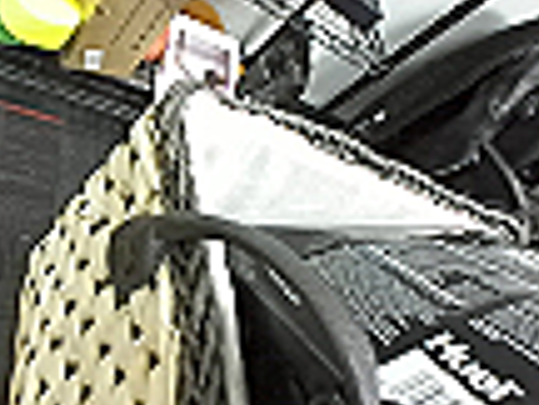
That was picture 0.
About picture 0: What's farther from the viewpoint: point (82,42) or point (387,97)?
Point (387,97).
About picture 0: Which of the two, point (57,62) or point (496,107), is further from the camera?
Point (496,107).
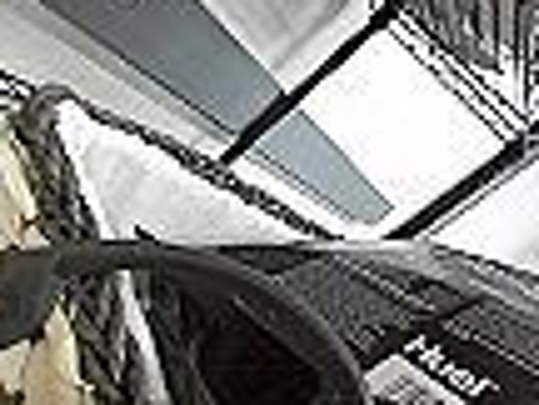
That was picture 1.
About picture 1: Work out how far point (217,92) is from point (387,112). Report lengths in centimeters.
50.2 cm.
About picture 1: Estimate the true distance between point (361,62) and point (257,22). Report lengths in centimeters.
27.0 cm.
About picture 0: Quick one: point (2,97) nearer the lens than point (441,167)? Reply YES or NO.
YES.
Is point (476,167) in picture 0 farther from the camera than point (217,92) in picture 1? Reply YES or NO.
YES.
